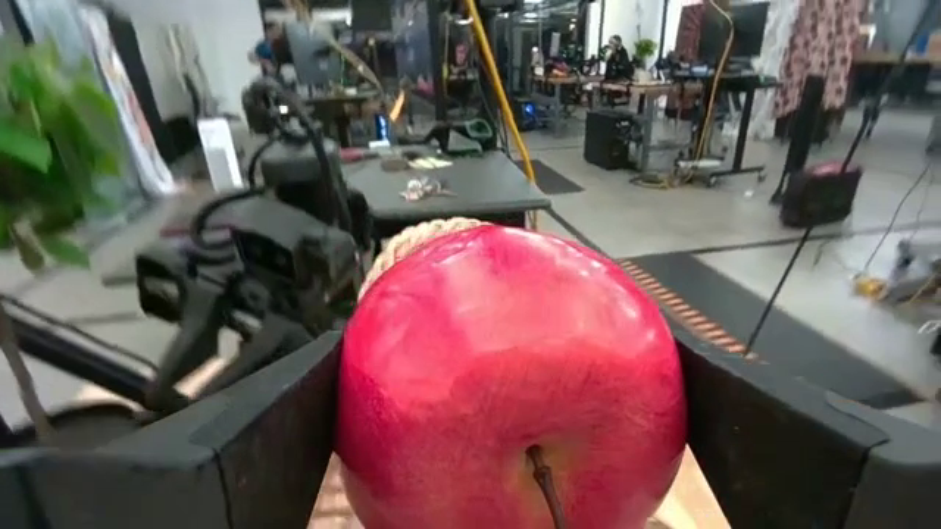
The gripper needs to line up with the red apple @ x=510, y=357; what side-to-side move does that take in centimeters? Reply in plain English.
It's 0.3cm to the left.
